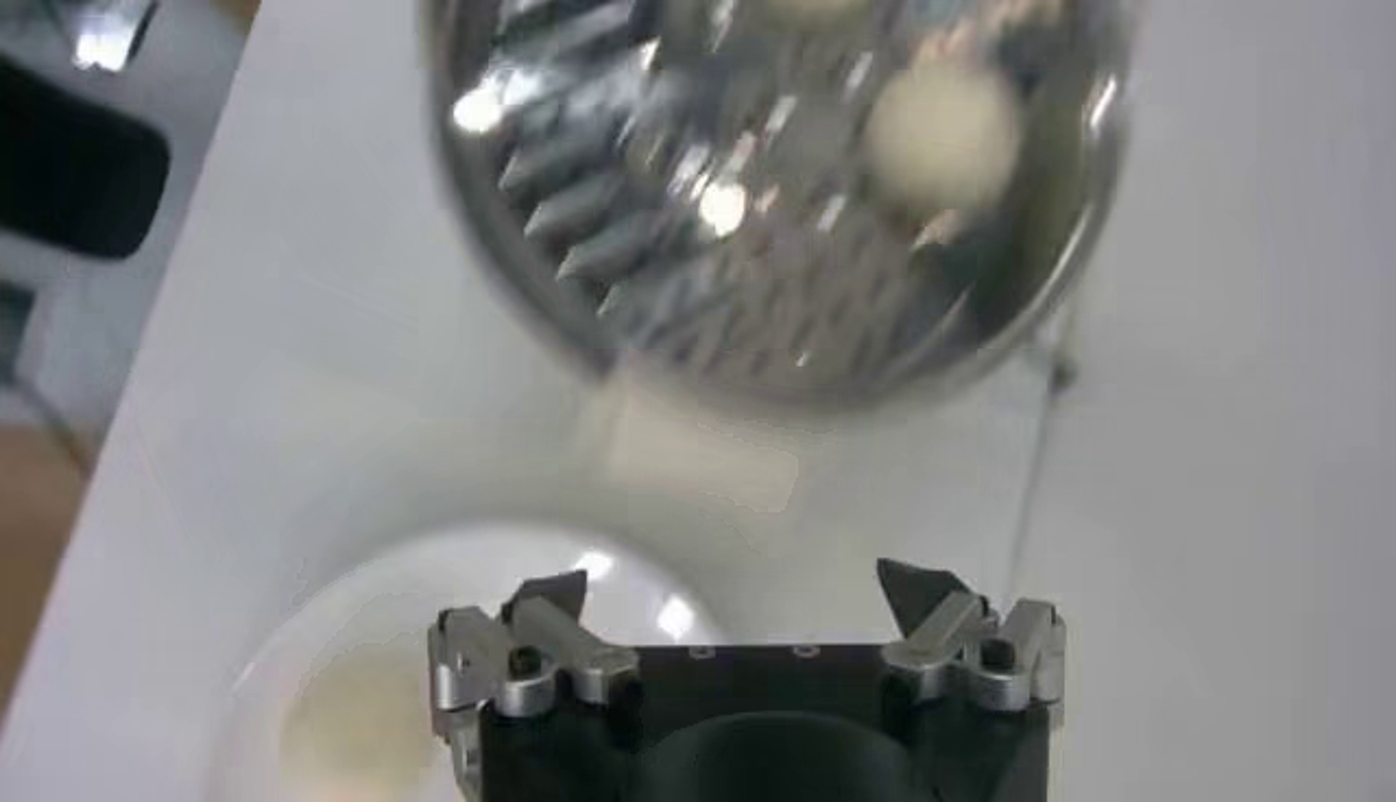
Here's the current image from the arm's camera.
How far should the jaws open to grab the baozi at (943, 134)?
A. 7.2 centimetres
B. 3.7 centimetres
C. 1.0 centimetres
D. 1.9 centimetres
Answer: A
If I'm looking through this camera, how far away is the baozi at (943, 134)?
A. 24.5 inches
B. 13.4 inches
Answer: B
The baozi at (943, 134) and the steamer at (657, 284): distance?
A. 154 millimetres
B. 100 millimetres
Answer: A
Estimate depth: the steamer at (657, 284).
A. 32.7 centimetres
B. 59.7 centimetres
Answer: A
